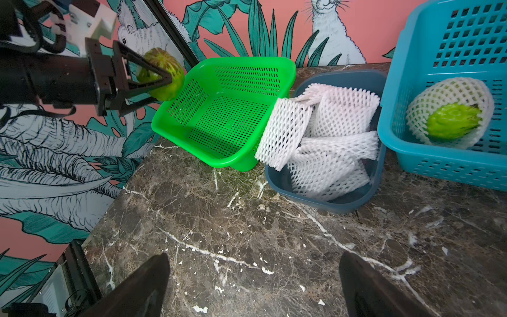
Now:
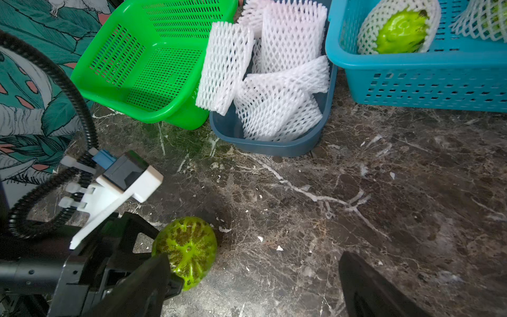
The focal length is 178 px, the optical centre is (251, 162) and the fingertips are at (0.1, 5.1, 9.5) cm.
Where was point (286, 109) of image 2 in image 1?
[337, 173]
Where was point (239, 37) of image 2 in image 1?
[300, 113]
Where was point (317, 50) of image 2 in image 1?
[368, 124]
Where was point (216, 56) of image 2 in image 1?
[278, 123]
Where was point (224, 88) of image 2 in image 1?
[283, 150]
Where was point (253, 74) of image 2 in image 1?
[307, 138]
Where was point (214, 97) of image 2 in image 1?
[274, 155]
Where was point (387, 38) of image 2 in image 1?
[437, 121]
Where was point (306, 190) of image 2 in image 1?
[350, 248]
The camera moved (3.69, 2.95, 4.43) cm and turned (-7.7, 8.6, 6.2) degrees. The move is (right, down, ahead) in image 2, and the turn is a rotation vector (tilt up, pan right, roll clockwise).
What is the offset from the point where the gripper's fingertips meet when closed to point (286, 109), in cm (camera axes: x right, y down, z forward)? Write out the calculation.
In image 1: (337, 173)
Lens distortion: small, but non-square pixels can throw off triangulation
Depth by eye ≈ 21.9 cm
Right of the camera ≈ 4.4 cm
Down from the camera ≈ -6.2 cm
Offset = (right, down, depth) - fingertips = (4.4, -6.2, 21.9) - (0.1, 5.1, 9.5) = (4.3, -11.3, 12.4) cm
Is that point where the fingertips would close? no
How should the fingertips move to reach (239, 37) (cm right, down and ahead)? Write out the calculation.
In image 1: (300, 113)
Lens distortion: small, but non-square pixels can throw off triangulation
Depth by eye ≈ 20.8 cm
Right of the camera ≈ -1.3 cm
Down from the camera ≈ -13.7 cm
Offset = (right, down, depth) - fingertips = (-1.3, -13.7, 20.8) - (0.1, 5.1, 9.5) = (-1.4, -18.8, 11.3) cm
Is that point where the fingertips would close? no
